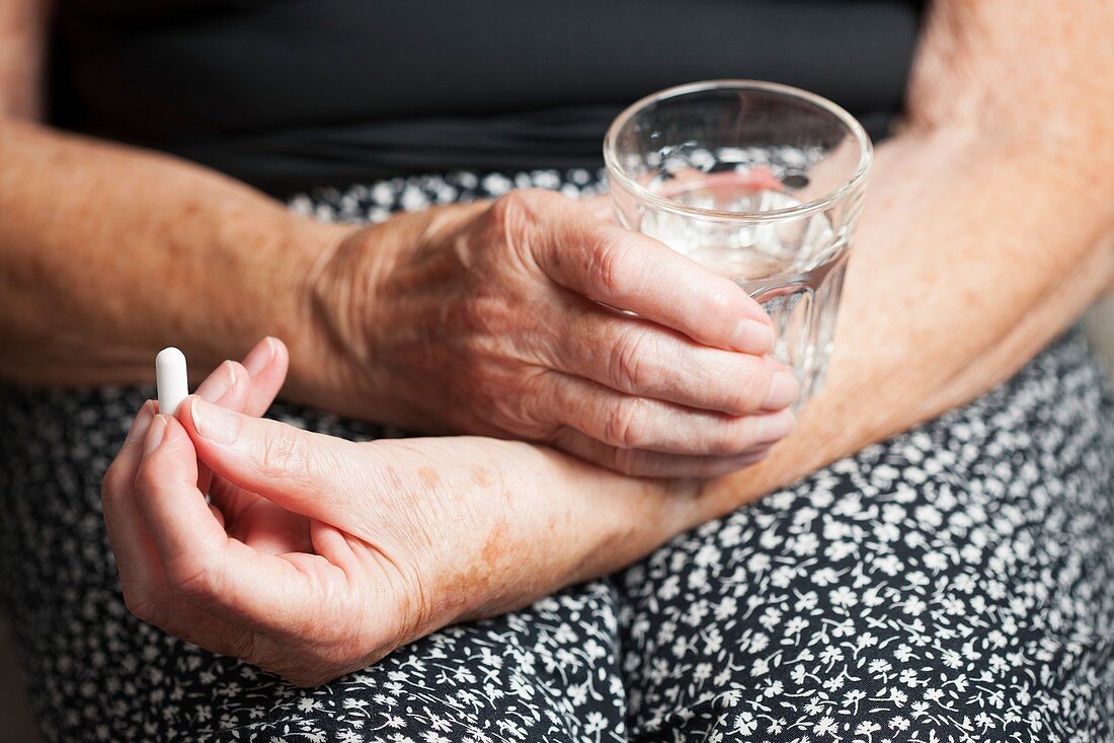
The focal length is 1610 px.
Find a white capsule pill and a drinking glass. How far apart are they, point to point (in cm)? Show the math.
White capsule pill: at (170, 379), depth ≈ 42.6 cm
Drinking glass: at (748, 197), depth ≈ 52.1 cm
Difference across the image ≈ 17.4 cm
Depth difference = 52.1 - 42.6 = 9.5 cm
Distance = sqrt(difference across the image^2 + depth difference^2) = sqrt(17.4^2 + 9.5^2) = 19.8 cm
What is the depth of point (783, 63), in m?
0.595
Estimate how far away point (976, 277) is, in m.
0.560
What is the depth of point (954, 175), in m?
0.586
